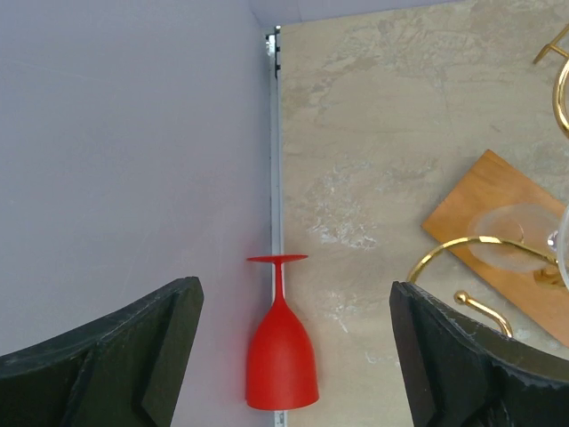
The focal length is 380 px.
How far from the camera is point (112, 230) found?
248mm

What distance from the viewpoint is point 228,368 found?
0.40m

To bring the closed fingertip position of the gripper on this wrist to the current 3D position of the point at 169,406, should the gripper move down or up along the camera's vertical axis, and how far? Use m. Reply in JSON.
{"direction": "down", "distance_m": 0.034}

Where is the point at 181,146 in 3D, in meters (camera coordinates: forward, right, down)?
(0.337, -0.088, -0.058)

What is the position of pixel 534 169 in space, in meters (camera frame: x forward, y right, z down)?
(0.450, 0.311, -0.055)

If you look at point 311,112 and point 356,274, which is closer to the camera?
point 356,274

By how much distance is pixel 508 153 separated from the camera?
46.0 cm

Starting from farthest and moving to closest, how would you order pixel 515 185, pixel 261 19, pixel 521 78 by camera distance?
1. pixel 261 19
2. pixel 521 78
3. pixel 515 185

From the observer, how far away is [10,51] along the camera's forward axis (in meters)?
0.18

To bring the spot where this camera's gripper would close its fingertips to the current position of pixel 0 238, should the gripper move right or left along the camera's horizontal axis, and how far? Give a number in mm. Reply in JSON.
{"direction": "left", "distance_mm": 128}

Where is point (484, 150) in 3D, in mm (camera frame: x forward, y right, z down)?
(468, 255, -80)

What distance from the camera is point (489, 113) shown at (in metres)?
0.47

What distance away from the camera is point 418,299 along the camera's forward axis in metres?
0.11

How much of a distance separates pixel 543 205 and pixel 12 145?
1.568 feet

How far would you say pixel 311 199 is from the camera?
0.51m

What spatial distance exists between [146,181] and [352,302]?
30.2 centimetres

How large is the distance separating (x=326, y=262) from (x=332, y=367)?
13.1cm

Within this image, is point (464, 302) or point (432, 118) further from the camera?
point (432, 118)

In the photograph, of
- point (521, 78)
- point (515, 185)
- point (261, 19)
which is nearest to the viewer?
point (515, 185)

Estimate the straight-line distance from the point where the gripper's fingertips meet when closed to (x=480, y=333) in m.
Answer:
0.07

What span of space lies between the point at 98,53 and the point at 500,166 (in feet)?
1.36

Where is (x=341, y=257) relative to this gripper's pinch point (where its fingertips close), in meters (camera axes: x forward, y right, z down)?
(0.343, 0.072, 0.031)

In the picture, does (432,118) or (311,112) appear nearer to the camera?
(432,118)

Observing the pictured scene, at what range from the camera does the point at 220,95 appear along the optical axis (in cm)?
41.7

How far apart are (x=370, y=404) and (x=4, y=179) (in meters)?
0.44

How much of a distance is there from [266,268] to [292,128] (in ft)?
0.64

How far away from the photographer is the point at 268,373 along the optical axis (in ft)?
1.38
